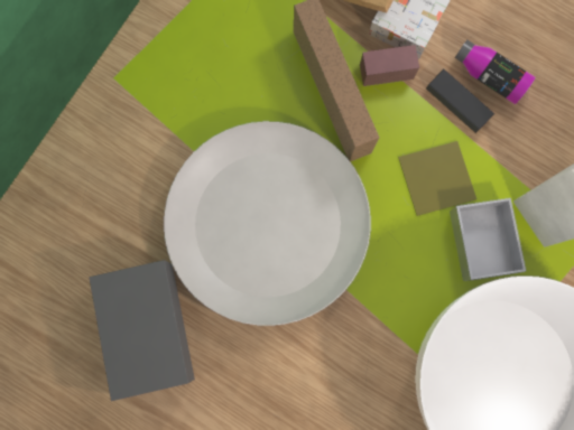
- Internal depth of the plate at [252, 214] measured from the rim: 0.027 metres
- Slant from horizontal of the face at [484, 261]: 0 deg
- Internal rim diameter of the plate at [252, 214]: 0.269 metres
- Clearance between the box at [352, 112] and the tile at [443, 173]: 0.037 metres
